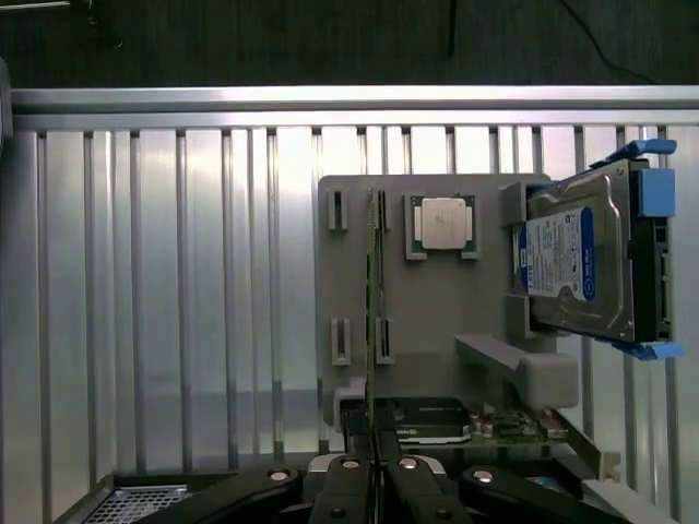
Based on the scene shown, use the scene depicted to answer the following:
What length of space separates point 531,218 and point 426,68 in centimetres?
108.6

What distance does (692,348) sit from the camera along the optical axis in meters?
0.394

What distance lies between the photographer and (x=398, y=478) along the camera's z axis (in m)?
0.100

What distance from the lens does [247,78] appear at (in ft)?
4.051

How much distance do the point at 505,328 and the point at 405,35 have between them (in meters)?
1.164

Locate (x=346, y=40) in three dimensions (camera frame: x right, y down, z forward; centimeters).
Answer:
(-0.6, -66.7, 126.0)

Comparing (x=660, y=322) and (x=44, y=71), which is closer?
(x=660, y=322)

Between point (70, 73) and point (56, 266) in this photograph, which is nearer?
point (56, 266)

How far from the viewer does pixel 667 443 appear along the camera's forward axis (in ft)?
1.287

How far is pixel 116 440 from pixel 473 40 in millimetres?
1367

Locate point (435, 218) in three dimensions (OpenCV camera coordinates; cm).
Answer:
(7.3, -4.1, 36.2)

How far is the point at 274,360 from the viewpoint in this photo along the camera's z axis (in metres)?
0.375

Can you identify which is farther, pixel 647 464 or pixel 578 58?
pixel 578 58

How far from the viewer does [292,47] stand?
1249 millimetres

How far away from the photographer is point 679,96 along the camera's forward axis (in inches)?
15.64

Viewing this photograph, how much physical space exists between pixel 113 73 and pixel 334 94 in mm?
1138

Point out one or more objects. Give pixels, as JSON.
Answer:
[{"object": "ram", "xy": [371, 305]}]

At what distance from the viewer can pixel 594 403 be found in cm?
38.8
